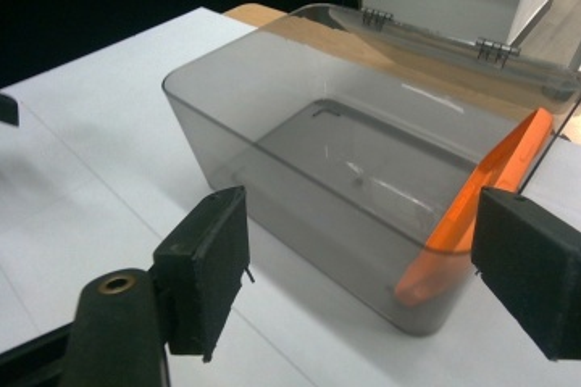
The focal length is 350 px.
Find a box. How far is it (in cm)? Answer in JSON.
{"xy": [347, 112], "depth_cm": 36.3}
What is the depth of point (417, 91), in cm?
34.7
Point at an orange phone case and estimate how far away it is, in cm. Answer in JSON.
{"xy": [436, 270], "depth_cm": 14.7}
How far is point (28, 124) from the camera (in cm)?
37.9
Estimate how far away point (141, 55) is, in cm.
47.4
